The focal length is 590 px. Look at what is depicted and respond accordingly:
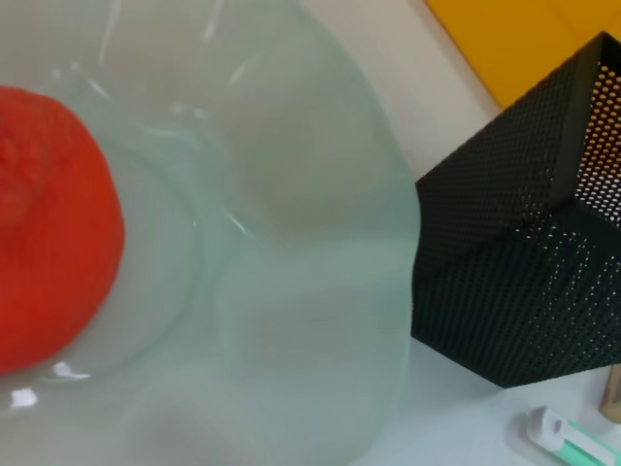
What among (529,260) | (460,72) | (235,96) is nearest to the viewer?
(529,260)

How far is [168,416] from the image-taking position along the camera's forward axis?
20.0cm

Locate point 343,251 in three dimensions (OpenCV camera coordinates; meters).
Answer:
(0.014, 0.006, 0.208)

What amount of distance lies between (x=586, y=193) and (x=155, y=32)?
18.0 centimetres

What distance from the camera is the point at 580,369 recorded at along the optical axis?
0.726 feet

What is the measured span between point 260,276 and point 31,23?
0.425ft

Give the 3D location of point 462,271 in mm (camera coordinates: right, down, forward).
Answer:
(52, 12, 196)

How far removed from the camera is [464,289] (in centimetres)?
20.4

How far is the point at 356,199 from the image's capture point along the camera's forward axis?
0.214 m

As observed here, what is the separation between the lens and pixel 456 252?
196 millimetres

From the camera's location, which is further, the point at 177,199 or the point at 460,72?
the point at 460,72

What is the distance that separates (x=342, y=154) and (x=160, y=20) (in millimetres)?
89

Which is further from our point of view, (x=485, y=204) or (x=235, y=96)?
(x=235, y=96)

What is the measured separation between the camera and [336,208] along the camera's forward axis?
0.714 ft

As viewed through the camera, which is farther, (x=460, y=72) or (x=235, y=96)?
(x=460, y=72)

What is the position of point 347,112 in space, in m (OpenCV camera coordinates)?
(0.016, -0.045, 0.215)

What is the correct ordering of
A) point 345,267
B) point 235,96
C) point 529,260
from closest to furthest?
1. point 529,260
2. point 345,267
3. point 235,96

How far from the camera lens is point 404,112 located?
29.6cm

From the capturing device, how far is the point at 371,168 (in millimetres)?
213

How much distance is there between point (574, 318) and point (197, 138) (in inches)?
6.11

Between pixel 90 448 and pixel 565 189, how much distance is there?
0.527 ft

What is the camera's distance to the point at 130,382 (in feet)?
0.658

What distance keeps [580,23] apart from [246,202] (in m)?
0.167
